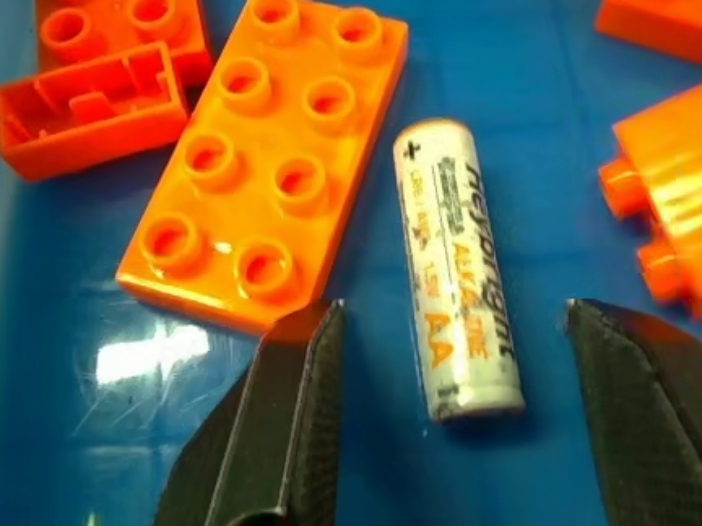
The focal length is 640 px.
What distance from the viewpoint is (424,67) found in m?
0.13

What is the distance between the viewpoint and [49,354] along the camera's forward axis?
0.354 ft

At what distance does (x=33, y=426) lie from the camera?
10.3cm

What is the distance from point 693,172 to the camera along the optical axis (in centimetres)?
10.3

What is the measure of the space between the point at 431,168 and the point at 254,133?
0.03 m

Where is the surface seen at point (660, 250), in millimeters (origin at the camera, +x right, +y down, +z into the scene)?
(51, -2, 104)

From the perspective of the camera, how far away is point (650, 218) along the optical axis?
115mm

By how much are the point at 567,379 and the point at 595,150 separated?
0.05 m

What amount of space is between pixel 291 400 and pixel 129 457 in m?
0.04

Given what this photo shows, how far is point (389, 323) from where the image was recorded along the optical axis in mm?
110

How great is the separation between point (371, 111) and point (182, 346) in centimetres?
5.4

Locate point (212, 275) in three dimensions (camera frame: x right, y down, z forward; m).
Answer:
(-0.023, 0.002, 0.105)

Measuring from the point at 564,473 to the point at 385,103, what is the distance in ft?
0.24

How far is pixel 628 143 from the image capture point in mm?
110

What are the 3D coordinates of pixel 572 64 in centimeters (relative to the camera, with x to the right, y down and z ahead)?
(4.7, -4.2, 13.4)

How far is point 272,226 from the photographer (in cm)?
10.8

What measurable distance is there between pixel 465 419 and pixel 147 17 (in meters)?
0.10

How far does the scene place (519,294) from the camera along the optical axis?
112mm
